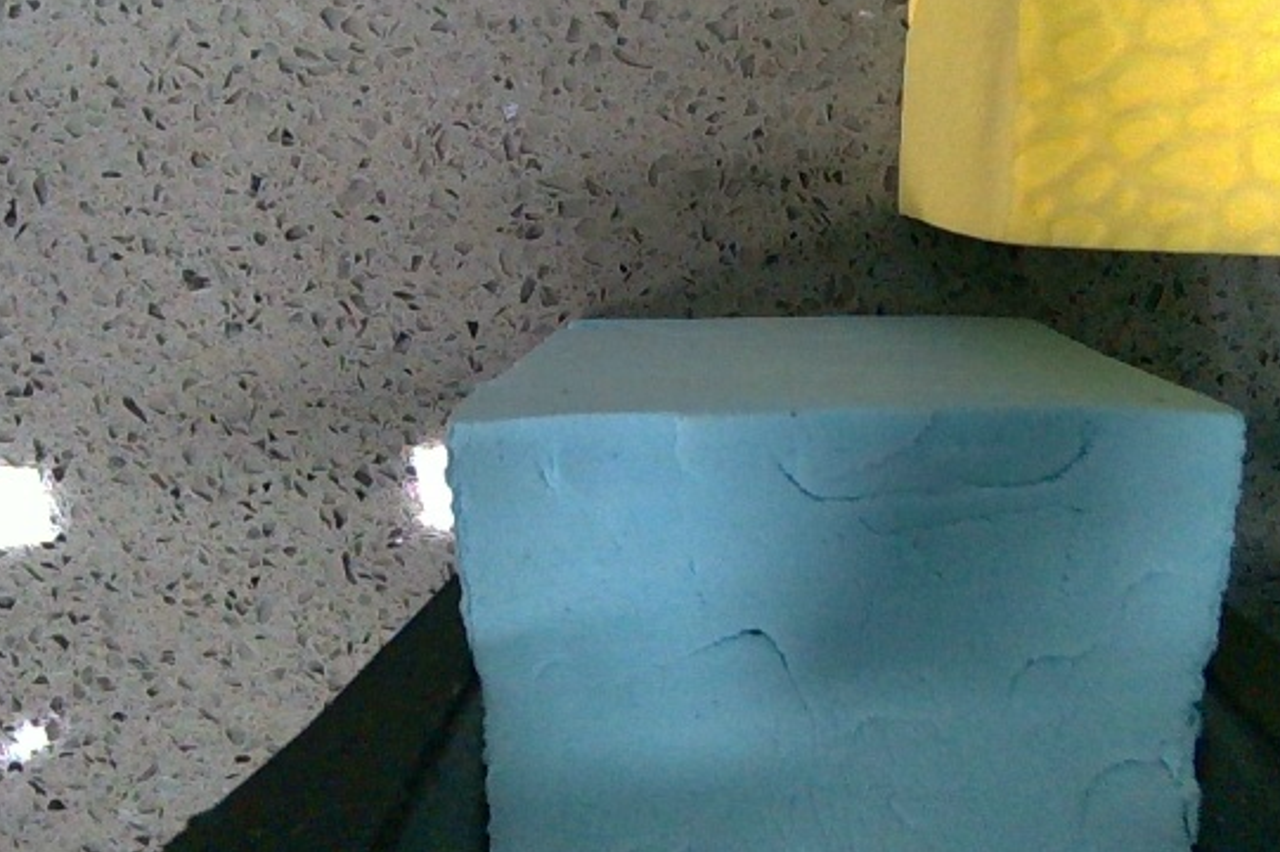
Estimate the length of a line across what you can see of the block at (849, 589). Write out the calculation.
True size ≈ 5.7 cm
Endpoints: (464, 589), (1222, 589)
Apparent size = 1222 − 464 = 758 px
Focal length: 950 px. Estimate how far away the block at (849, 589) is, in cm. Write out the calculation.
Distance from the camera = focal length × true size ÷ apparent size = 950 × 5.7 ÷ 758 = 7.1 cm
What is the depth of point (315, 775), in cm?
6.5
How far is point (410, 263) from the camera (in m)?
0.124
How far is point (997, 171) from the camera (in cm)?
6.2
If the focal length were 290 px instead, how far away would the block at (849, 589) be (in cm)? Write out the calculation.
Distance from the camera = focal length × true size ÷ apparent size = 290 × 5.7 ÷ 758 = 2.2 cm
